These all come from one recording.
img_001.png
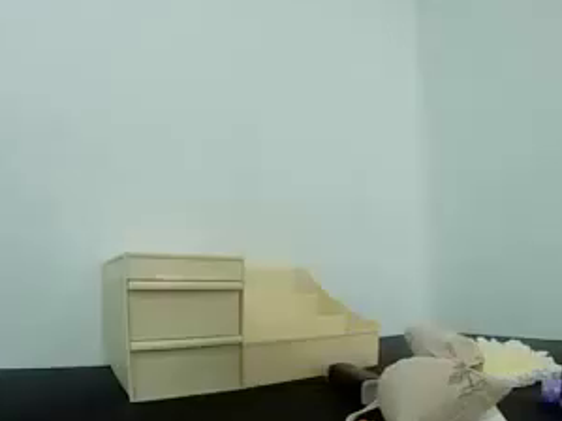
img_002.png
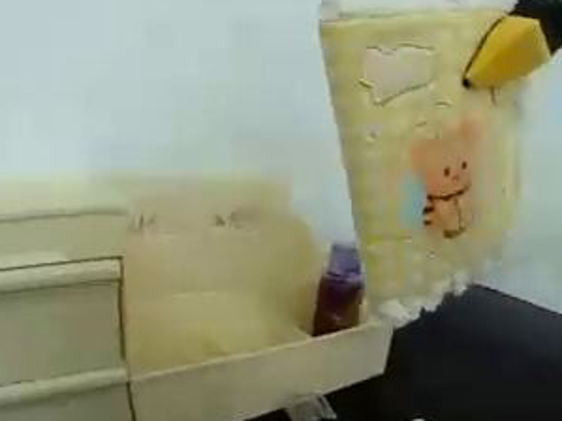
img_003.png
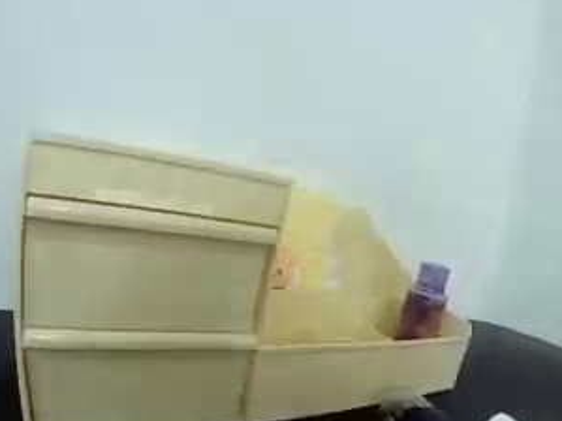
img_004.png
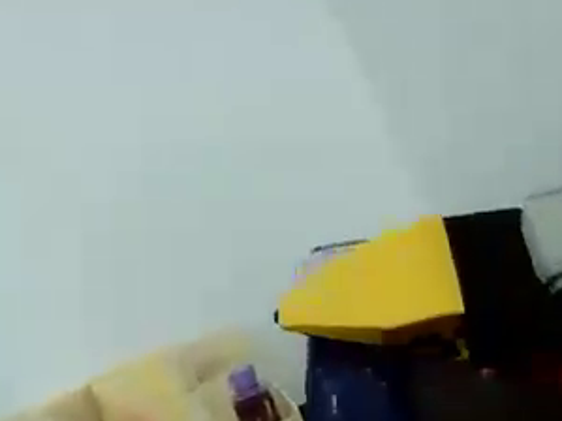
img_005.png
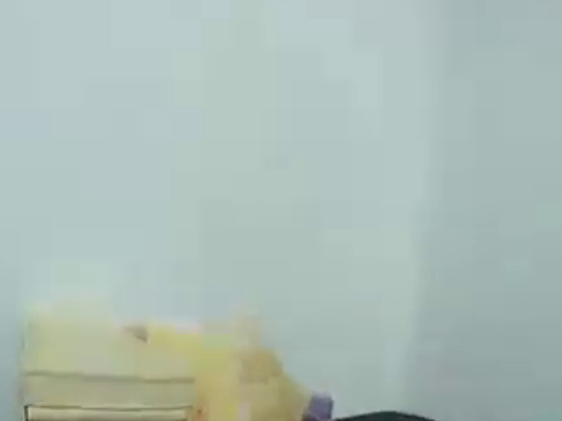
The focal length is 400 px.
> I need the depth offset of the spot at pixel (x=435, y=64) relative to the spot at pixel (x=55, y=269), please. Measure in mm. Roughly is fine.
477 millimetres
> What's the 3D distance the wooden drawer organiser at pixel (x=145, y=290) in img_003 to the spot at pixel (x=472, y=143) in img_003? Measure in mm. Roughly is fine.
585 millimetres
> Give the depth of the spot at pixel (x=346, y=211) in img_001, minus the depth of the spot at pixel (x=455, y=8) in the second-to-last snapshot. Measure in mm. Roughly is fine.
312 millimetres
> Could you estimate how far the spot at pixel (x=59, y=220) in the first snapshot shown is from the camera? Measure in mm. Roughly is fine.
519 millimetres
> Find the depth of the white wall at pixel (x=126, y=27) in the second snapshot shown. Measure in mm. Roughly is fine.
347 millimetres
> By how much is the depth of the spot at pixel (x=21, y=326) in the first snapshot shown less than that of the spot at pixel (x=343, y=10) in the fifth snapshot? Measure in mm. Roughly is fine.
239 millimetres
